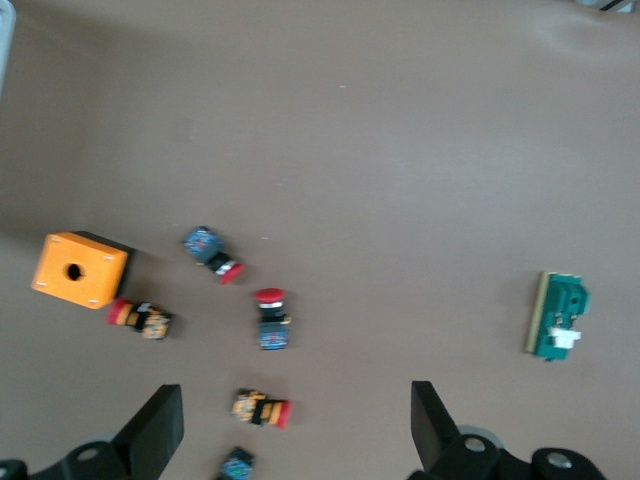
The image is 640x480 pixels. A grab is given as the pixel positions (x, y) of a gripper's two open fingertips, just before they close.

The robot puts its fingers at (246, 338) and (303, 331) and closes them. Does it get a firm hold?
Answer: Yes

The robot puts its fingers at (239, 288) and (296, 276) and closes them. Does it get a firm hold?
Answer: No

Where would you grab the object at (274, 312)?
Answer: [[253, 319], [296, 316]]

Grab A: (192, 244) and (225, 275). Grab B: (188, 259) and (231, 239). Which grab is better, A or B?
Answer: B

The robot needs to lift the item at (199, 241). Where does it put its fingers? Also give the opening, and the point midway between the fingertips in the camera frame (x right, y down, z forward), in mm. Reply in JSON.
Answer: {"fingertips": [[200, 268], [230, 240]], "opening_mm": 56, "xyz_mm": [-145, 13, 520]}

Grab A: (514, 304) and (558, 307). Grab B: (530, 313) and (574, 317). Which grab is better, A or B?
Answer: B

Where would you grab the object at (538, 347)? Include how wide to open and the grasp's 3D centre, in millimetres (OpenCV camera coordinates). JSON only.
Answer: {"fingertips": [[530, 310], [580, 324]], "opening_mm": 77, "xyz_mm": [328, 103, 543]}

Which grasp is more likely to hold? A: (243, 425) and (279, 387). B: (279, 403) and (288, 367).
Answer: A

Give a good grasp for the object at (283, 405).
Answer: [[258, 429], [270, 383]]

